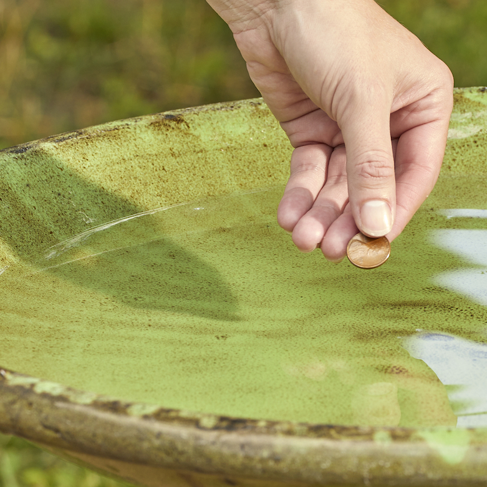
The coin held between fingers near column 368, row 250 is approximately 0.7 inches in width.
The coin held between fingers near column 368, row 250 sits 20.2 inches from the camera.
